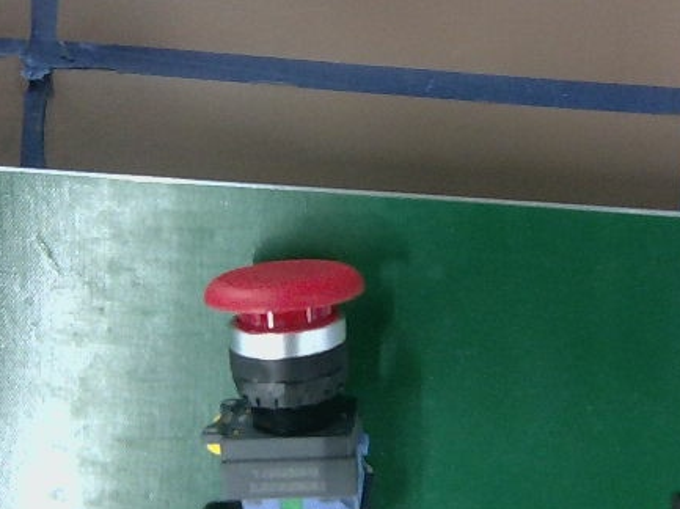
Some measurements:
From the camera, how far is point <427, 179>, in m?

0.265

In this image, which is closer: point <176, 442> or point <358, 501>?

point <358, 501>

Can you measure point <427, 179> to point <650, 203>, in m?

0.082

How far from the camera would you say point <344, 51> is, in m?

0.266

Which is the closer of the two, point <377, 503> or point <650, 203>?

point <377, 503>

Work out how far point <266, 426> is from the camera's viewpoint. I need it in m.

0.183

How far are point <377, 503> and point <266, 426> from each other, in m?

0.045

